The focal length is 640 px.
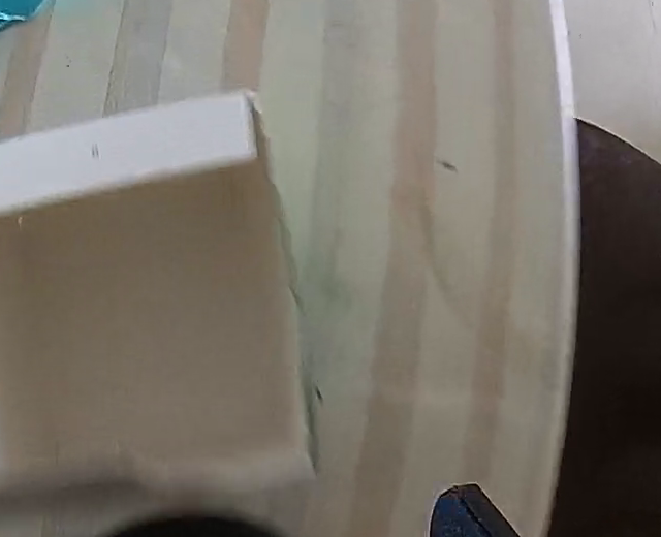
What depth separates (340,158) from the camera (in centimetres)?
21.8

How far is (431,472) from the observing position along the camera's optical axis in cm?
21.1

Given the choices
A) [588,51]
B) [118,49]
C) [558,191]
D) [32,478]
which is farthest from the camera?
[588,51]

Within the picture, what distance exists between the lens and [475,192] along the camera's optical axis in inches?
8.92

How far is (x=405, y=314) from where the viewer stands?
0.215 m

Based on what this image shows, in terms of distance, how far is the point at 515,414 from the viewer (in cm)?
21.9

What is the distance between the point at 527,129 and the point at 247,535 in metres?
0.176

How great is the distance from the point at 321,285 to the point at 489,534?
0.125 meters

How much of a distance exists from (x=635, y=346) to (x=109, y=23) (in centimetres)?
56.2

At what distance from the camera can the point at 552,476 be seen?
220 millimetres

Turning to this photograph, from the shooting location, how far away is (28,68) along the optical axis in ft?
0.658

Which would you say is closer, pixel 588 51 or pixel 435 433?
pixel 435 433

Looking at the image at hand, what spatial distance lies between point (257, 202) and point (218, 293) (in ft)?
0.066

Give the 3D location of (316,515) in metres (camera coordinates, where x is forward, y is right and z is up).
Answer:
(0.201, -0.002, -0.081)

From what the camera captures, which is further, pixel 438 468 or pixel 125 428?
pixel 438 468

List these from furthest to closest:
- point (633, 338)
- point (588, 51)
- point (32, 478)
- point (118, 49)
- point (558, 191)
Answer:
point (588, 51), point (633, 338), point (558, 191), point (118, 49), point (32, 478)

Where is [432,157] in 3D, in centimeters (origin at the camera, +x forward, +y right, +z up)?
(22.5, 3.7, 3.9)

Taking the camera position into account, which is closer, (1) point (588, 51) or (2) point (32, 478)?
(2) point (32, 478)

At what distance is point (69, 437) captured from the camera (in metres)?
0.114

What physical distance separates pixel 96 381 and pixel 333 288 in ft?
0.352

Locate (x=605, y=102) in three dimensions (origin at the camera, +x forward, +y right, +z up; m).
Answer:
(1.080, 0.524, 0.302)

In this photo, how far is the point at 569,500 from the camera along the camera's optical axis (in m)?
0.553

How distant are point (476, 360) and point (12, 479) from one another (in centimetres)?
15.7
